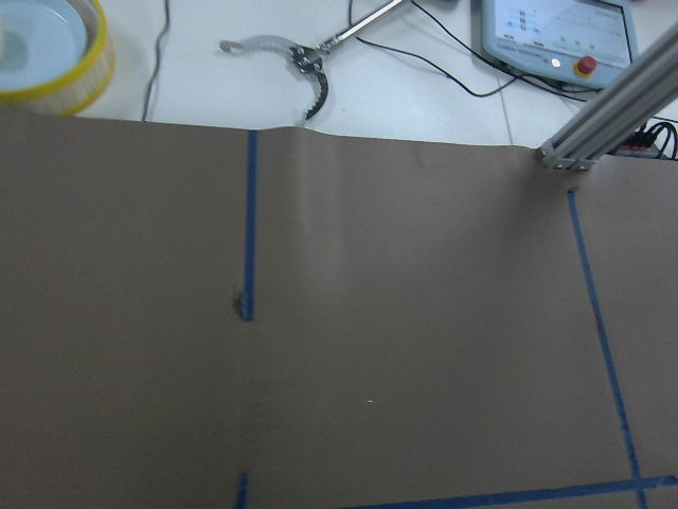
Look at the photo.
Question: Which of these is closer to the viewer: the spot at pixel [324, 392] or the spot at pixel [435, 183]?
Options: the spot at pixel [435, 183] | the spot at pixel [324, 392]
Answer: the spot at pixel [324, 392]

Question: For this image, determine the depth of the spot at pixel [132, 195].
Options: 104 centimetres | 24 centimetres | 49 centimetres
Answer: 49 centimetres

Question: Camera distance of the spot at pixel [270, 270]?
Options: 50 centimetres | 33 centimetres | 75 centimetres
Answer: 50 centimetres

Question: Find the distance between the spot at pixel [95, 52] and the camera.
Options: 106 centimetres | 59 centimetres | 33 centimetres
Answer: 59 centimetres

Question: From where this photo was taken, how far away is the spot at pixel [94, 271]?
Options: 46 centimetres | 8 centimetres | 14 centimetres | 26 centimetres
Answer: 46 centimetres

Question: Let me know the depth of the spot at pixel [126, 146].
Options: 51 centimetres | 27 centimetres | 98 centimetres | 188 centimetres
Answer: 51 centimetres

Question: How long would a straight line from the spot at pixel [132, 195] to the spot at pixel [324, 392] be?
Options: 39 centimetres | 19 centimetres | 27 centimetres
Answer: 27 centimetres

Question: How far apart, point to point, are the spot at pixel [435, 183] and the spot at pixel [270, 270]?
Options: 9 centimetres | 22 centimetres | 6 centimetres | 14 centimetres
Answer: 22 centimetres

